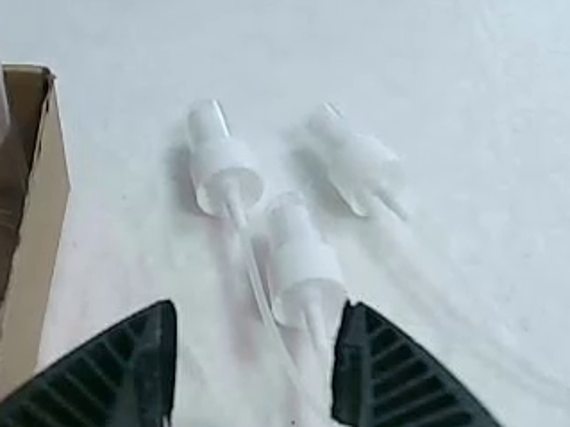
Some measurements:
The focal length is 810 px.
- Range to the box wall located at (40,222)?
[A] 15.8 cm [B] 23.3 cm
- [B] 23.3 cm
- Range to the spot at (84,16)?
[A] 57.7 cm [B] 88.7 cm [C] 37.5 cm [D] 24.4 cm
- [C] 37.5 cm
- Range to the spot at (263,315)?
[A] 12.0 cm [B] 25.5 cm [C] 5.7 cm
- [B] 25.5 cm
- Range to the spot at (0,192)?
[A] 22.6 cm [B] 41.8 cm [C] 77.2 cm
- [A] 22.6 cm
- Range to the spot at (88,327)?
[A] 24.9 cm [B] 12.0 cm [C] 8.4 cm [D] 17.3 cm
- [A] 24.9 cm
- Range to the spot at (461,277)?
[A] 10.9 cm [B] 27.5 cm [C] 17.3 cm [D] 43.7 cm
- [B] 27.5 cm
